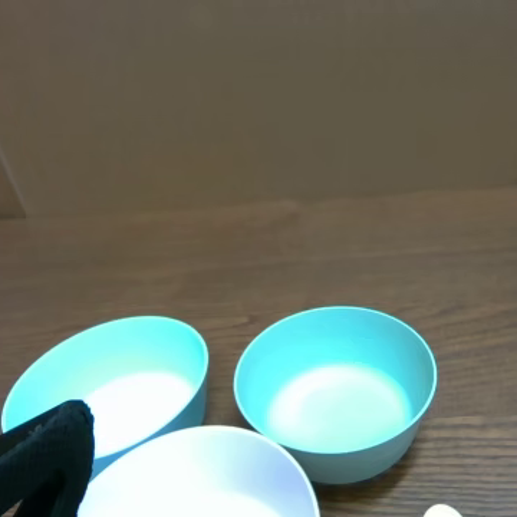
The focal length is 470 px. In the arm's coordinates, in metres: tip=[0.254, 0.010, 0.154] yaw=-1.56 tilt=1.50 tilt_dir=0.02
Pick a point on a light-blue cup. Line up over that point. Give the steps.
Light-blue cup: at (335, 372)
Spot straight below the gripper: below the image
Error right in the image ≈ -0.004 m
Error up in the image ≈ 0.180 m
Image right, in the arm's axes = (cos(yaw), sin(yaw)) = (cos(-1.56), sin(-1.56)) = (0.011, -1.000)
Image up, in the arm's axes = (-sin(yaw), cos(yaw)) = (1.000, 0.011)
Move = error right × image right + error up × image up = -0.004 × (0.011, -1.000) + 0.180 × (1.000, 0.011) = (0.180, 0.006) m
Goal = tip + move = (0.254, 0.010) + (0.180, 0.006) = (0.434, 0.016) m
Length of the move = √(0.180² + 0.006²) = 0.180 m
Lined up before the move (within 0.02 m)? 0.180 ≥ 0.02, so no
